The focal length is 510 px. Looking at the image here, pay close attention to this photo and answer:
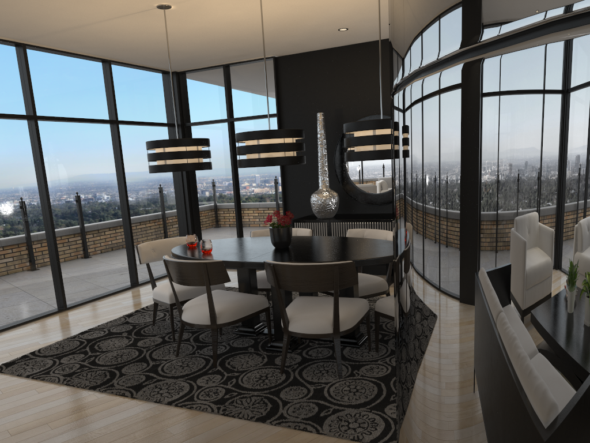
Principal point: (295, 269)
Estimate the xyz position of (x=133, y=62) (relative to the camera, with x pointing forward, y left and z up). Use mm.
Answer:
(6162, 1951, 2521)

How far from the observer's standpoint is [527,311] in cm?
25

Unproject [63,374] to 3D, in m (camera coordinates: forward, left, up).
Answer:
(3.74, 1.71, -0.76)

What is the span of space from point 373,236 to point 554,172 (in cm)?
437

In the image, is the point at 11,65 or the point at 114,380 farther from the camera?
the point at 11,65

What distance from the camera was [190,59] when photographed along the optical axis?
6223 mm

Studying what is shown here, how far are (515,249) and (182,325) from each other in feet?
12.5

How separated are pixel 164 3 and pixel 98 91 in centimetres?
221

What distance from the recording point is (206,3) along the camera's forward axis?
4123 mm

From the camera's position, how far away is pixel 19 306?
5.13m

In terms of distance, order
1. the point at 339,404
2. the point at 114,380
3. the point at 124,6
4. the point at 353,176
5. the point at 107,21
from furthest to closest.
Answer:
the point at 353,176
the point at 107,21
the point at 124,6
the point at 114,380
the point at 339,404

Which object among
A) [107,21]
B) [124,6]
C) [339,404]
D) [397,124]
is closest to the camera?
[397,124]

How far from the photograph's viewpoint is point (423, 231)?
0.34m

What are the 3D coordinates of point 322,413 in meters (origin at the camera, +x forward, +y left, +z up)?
(2.92, -0.16, -0.82)

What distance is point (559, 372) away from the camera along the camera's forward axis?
24 centimetres

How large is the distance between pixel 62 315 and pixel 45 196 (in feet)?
4.10

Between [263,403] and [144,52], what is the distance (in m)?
4.41

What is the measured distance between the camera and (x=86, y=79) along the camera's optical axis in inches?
226

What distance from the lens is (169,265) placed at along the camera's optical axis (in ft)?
12.2

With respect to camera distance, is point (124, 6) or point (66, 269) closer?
point (124, 6)

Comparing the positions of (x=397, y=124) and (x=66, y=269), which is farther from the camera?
(x=66, y=269)

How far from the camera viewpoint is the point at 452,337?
0.31 meters

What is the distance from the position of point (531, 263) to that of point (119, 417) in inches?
125
